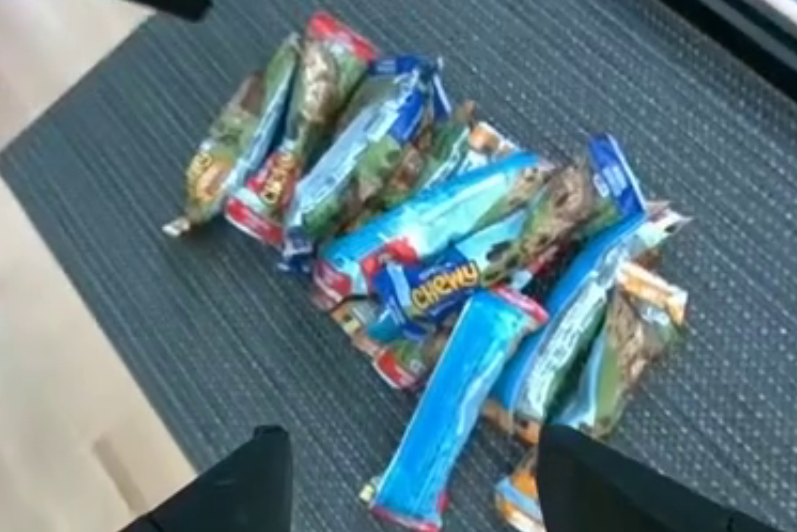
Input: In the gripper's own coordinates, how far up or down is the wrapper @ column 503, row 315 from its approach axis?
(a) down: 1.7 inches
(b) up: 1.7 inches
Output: (a)
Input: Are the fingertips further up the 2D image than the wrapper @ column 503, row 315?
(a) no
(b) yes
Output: (a)
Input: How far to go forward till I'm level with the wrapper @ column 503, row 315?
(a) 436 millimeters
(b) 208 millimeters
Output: (b)
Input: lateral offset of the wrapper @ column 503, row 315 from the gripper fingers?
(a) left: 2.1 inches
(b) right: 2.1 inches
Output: (b)
